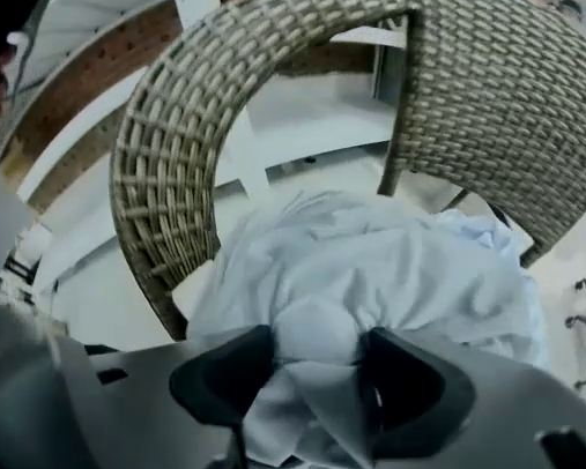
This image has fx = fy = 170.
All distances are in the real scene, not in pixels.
The point at (169, 235) and the point at (376, 318) sit about 0.152 m from each other.
Out of the point at (290, 184) and the point at (180, 159), the one further from the camera is the point at (290, 184).
Along the camera's viewing axis, the point at (345, 325) is 0.077 m out.
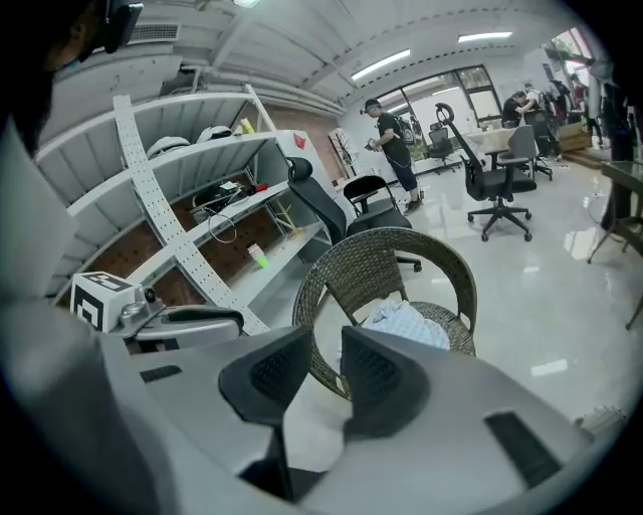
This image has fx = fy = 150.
The point at (279, 179) and the standing person at pixel (391, 145) sit about 1.482 m from each other.
Out of the standing person at pixel (391, 145) and the point at (252, 154), the one further from the camera is the standing person at pixel (391, 145).
Along the camera's viewing axis, the point at (274, 206) is 1.559 m out.
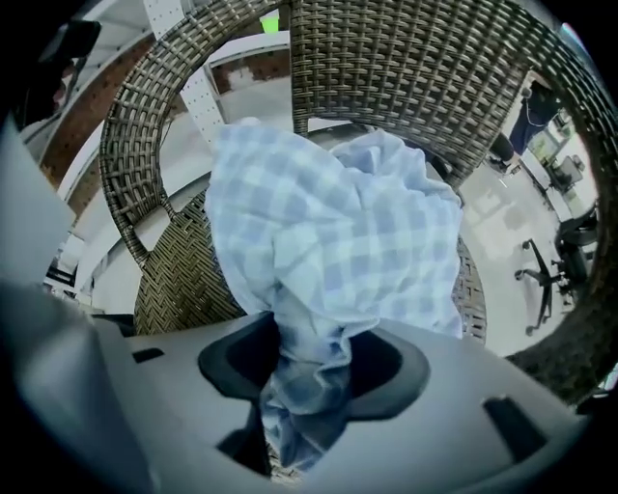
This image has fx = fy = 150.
The point at (302, 218) and the point at (243, 334) sit about 0.068 m from each other.
Out of the point at (193, 222) and the point at (302, 218), the one further from the camera is the point at (193, 222).
Along the camera's viewing axis, the point at (261, 203) is 0.082 m out.
